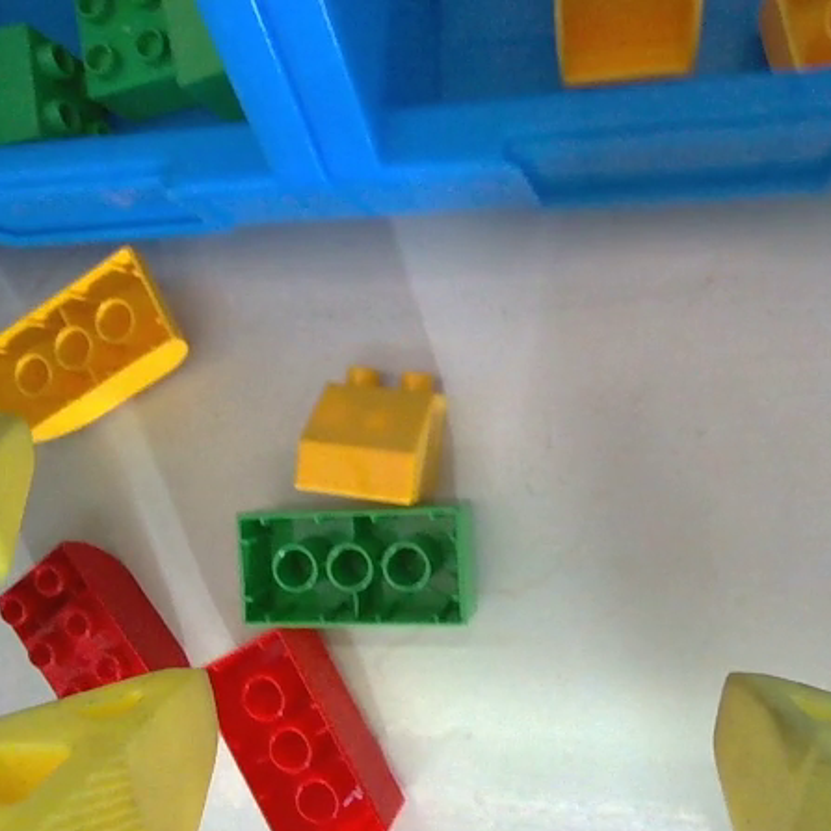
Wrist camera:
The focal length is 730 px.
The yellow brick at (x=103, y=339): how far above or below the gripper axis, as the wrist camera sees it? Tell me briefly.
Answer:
Estimate: 4 mm up.
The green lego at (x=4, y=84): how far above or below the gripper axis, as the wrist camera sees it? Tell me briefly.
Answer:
Estimate: 72 mm up.
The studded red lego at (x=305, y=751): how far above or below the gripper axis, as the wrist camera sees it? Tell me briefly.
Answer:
Estimate: 97 mm down.
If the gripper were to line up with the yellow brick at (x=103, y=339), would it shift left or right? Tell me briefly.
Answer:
Left, that's it.
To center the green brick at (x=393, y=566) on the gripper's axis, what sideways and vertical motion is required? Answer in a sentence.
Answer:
Go 20 mm to the left and 46 mm down.
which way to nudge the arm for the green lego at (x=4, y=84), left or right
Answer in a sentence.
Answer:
For the green lego at (x=4, y=84), it's left.
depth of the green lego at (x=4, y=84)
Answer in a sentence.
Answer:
It's roughly 202 mm from the lens.
